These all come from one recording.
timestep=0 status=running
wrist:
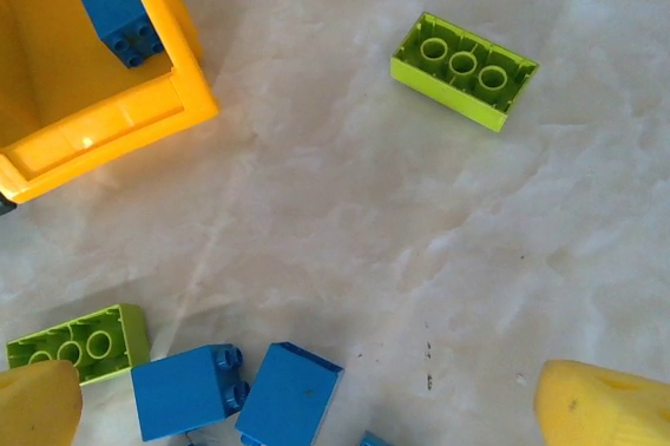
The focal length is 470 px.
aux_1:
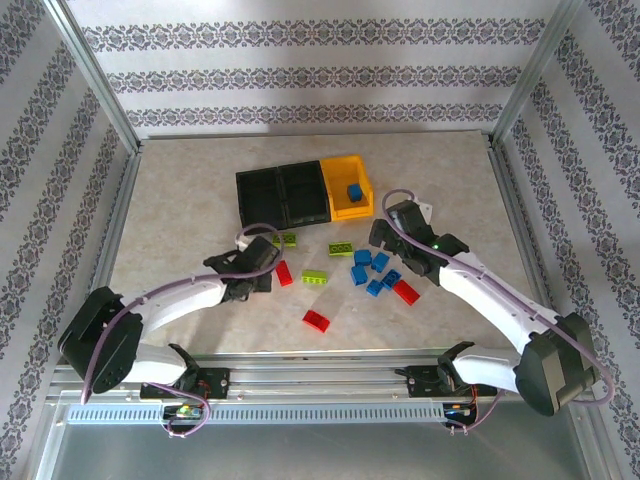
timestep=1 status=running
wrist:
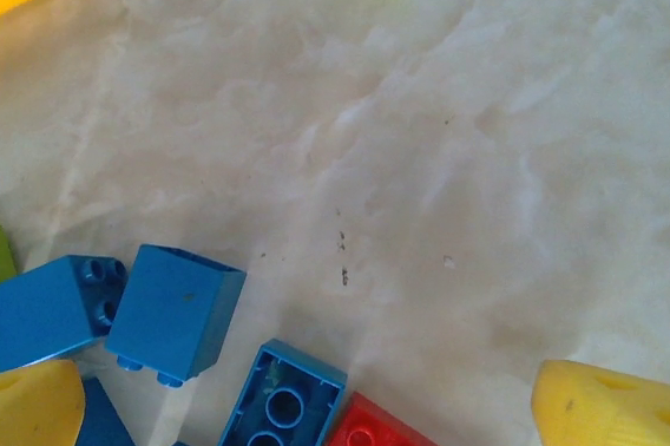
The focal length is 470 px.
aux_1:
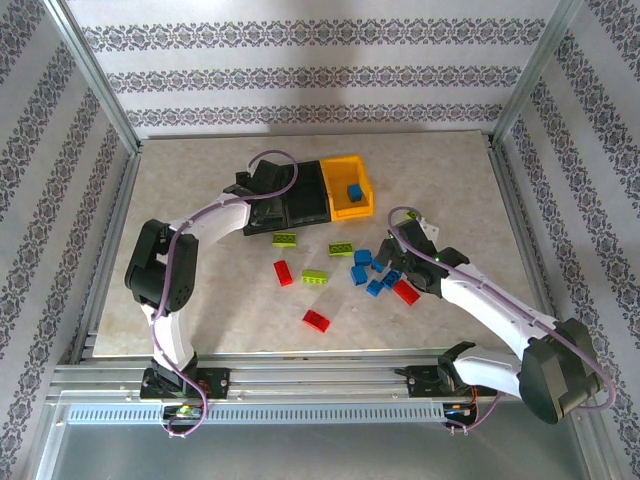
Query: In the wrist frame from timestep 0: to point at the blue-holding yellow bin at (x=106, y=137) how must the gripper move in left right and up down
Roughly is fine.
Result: Left by 101 mm; up by 3 mm
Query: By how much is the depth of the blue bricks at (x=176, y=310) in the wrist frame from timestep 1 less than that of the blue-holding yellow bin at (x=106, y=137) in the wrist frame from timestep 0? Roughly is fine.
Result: 79 mm
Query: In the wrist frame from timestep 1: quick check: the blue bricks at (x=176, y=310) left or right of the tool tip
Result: Left
